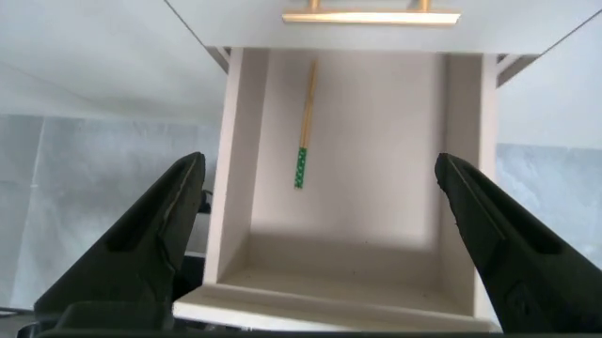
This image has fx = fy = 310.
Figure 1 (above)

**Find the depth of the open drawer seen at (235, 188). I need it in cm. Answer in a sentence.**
The depth is 44.6 centimeters.

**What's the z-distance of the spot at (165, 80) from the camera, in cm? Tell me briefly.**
Close to 52.3 centimeters.

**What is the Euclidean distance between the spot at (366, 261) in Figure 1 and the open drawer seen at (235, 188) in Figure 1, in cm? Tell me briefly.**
Somewhere around 25.0 centimeters.

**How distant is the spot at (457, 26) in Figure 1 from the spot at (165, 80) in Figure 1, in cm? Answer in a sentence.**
It's about 44.5 centimeters.

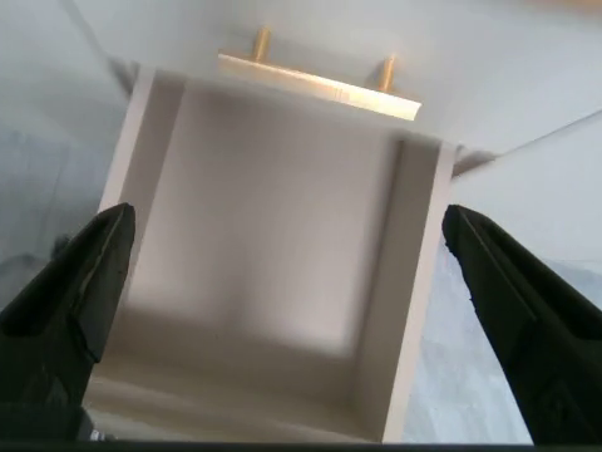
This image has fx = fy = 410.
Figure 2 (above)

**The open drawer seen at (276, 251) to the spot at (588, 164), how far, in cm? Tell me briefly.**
approx 36.2 centimeters

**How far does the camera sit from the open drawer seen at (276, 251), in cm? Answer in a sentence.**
It's roughly 56.4 centimeters from the lens.

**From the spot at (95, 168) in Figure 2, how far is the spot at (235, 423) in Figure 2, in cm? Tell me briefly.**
Straight line: 70.3 centimeters.

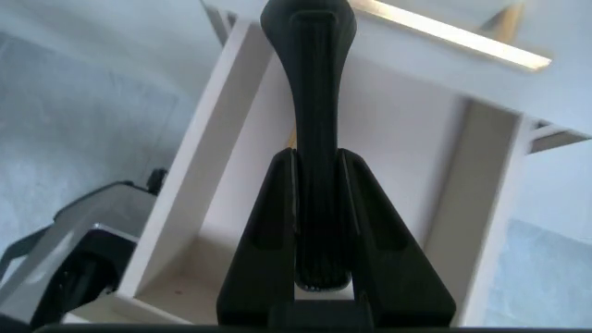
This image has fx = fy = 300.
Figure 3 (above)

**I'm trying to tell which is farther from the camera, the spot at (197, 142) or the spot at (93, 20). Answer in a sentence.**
The spot at (93, 20) is the more distant one.

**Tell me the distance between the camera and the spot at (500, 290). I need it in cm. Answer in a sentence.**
That's 79.9 centimeters.

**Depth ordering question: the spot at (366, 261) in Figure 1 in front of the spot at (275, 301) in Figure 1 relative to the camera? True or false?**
False.

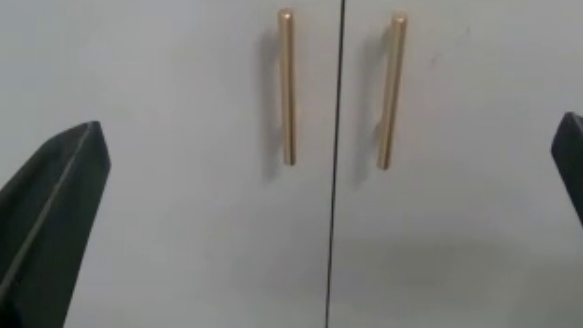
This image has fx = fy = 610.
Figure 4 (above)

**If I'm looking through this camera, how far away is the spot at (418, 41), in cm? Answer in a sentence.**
That's 46.6 centimeters.

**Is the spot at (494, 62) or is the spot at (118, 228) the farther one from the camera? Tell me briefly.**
The spot at (118, 228), I'd say.

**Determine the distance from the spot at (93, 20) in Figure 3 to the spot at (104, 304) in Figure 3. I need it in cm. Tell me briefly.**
Roughly 40.4 centimeters.

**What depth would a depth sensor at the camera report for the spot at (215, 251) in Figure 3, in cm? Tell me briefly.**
44.9 centimeters or so.

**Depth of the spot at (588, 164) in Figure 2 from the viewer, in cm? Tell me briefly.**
Maybe 44.7 centimeters.

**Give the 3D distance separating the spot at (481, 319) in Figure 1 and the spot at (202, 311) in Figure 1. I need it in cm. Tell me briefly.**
roughly 33.0 centimeters

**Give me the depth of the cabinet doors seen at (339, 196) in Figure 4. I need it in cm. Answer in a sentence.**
It's about 59.2 centimeters away.

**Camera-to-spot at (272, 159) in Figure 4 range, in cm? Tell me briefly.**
55.9 centimeters.

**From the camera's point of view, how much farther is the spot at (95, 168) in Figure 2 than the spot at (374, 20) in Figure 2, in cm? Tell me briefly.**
61.4 centimeters farther.

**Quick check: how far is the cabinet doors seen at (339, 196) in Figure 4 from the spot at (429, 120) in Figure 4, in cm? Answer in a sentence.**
It's about 12.3 centimeters.

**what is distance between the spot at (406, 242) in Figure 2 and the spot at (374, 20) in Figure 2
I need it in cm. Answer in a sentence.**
It's about 29.1 centimeters.

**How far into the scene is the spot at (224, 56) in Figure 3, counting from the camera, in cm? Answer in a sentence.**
That's 34.0 centimeters.

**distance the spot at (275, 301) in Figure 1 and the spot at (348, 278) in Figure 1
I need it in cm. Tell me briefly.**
Around 16.6 centimeters.

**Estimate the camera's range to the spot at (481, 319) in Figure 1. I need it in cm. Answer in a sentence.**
That's 35.5 centimeters.

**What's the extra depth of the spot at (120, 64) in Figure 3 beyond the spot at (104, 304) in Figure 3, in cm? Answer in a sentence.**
The spot at (120, 64) in Figure 3 is farther by 33.4 centimeters.

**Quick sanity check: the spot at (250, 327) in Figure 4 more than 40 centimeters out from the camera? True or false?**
True.

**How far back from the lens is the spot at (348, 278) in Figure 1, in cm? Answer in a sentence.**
The spot at (348, 278) in Figure 1 sits about 51.2 centimeters away.

